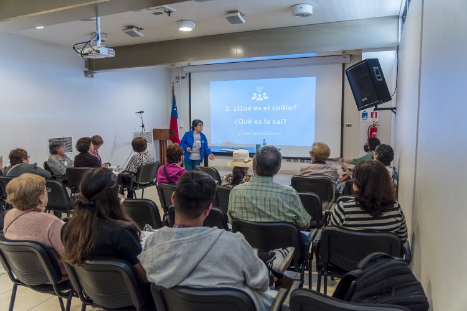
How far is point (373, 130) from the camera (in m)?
6.914
